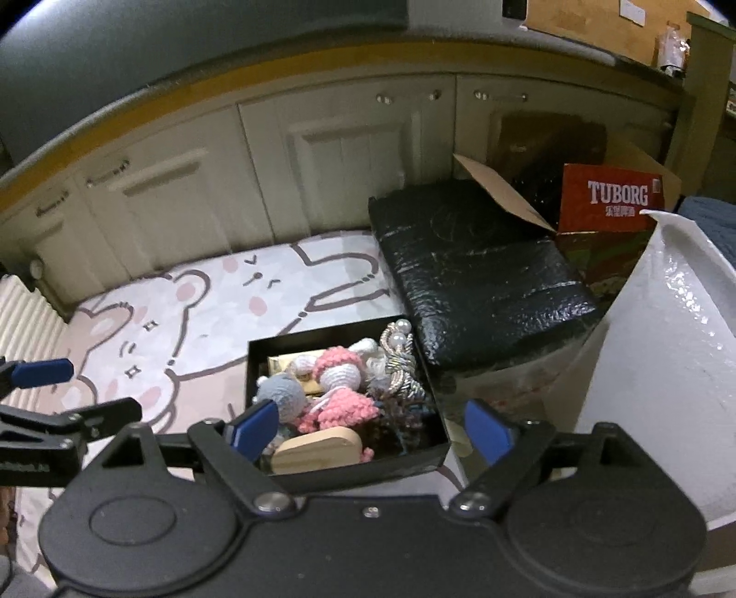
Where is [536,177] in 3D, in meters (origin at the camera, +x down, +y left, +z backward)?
(-0.286, -0.327, -0.591)

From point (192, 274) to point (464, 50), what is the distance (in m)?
0.64

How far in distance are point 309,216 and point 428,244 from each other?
0.852 feet

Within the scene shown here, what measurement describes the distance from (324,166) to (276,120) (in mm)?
120

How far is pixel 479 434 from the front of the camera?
117 millimetres

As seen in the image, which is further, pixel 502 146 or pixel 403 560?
pixel 502 146

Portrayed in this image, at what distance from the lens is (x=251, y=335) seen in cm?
50.2

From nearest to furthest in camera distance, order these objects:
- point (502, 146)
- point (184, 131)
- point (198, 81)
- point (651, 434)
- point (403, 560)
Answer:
1. point (403, 560)
2. point (651, 434)
3. point (198, 81)
4. point (184, 131)
5. point (502, 146)

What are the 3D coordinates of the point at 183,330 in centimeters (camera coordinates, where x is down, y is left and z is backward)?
(2.0, 32.4, -51.8)

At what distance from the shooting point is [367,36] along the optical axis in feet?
1.18

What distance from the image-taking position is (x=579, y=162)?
593mm

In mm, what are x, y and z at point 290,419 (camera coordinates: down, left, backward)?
(105, 88, -341)

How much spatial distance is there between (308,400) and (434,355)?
0.15 m

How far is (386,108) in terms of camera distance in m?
0.48

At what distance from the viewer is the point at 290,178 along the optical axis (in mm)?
554

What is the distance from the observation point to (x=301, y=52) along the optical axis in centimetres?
36.3

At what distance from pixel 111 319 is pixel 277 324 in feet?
1.31

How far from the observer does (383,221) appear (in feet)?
1.77

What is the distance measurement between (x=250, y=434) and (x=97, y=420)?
0.375 feet

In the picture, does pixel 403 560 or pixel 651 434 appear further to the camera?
pixel 651 434

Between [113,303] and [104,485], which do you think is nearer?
[104,485]

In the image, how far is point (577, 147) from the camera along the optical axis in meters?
0.57

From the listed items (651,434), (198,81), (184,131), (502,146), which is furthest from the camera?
(502,146)
